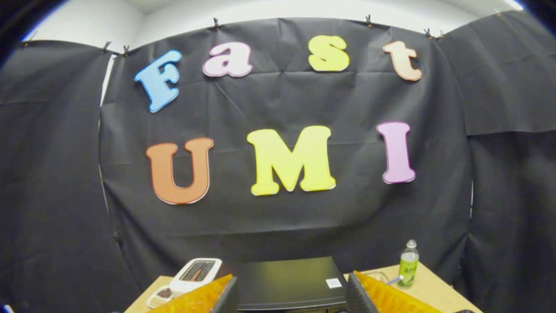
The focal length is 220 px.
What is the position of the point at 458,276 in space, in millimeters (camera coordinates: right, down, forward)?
(1042, 730, 746)

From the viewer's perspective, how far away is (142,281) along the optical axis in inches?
34.55

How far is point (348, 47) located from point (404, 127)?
551 millimetres

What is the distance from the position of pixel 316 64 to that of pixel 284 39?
0.845 ft

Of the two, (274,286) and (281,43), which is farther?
(281,43)

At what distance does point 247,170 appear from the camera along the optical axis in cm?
92.6

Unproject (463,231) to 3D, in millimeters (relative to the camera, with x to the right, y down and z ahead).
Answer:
(990, 400, 790)

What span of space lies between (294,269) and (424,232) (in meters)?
0.743

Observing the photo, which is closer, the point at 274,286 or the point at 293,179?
the point at 274,286

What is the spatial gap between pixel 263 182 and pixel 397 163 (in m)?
0.600

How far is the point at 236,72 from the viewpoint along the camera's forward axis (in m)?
0.992

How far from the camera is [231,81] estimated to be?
988 millimetres

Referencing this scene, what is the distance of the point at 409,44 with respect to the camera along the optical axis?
94.3cm

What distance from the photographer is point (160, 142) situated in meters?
0.969

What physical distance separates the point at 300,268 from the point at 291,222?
37.1 cm

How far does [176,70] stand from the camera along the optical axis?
3.366 feet

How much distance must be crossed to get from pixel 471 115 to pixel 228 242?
1398 mm

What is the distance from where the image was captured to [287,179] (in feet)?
3.000

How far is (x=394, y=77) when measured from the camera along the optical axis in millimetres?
930

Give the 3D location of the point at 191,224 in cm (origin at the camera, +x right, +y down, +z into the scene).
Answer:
(-39.8, 33.7, 89.7)

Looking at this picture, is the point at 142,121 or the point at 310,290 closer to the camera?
the point at 310,290
